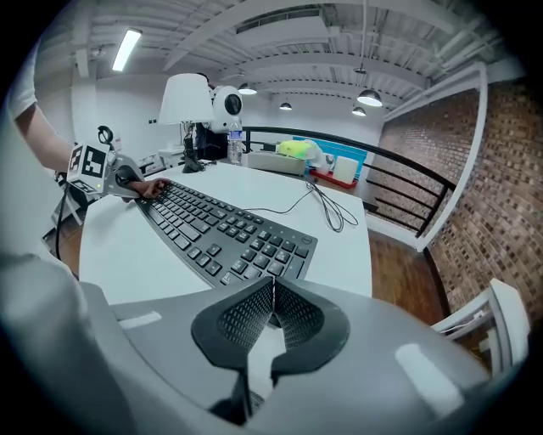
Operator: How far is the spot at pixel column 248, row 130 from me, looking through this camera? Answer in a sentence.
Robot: Looking through the camera, the spot at pixel column 248, row 130 is about 1698 millimetres away.
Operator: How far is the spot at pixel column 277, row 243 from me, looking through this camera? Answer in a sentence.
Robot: Looking through the camera, the spot at pixel column 277, row 243 is about 168 millimetres away.
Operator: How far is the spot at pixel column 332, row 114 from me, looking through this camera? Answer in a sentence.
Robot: Looking through the camera, the spot at pixel column 332, row 114 is about 3280 millimetres away.
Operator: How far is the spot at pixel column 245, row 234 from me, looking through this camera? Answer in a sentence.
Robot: Looking through the camera, the spot at pixel column 245, row 234 is about 177 millimetres away.
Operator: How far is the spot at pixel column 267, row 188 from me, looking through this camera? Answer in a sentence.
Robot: Looking through the camera, the spot at pixel column 267, row 188 is about 362 millimetres away.
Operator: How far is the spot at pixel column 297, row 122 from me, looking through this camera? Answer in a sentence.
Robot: Looking through the camera, the spot at pixel column 297, row 122 is about 3641 millimetres away.
